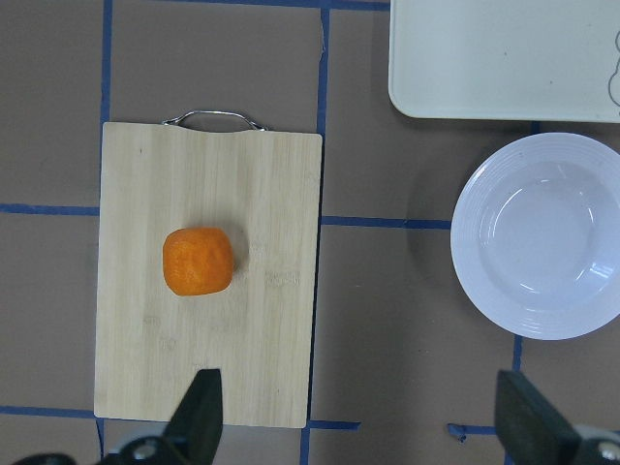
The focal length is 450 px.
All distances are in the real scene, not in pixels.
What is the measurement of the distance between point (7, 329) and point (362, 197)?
0.44 m

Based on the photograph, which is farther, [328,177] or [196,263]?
[328,177]

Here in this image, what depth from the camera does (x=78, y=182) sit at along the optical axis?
510mm

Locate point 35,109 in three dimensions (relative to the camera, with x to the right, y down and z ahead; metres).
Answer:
(-0.315, -0.138, 0.505)

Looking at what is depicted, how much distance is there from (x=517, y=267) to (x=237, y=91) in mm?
375

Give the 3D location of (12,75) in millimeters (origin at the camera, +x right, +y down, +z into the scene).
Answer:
(-341, -177, 502)

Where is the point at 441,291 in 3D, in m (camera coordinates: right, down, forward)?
(0.147, 0.069, 0.519)

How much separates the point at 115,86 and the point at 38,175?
135mm

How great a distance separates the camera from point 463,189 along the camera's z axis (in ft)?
1.61

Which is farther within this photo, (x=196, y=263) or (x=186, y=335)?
(x=186, y=335)

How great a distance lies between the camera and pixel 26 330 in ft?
1.71

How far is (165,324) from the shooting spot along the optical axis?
1.693 feet

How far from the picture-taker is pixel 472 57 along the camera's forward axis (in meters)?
0.50

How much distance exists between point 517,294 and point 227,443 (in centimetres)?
37.8

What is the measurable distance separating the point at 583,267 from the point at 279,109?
0.39 meters

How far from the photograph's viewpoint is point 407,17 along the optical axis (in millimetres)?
495

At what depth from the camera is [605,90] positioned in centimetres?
50.2

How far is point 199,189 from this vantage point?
50.7cm

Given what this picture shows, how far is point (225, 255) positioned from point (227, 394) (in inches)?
6.83

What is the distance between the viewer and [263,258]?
51.2cm
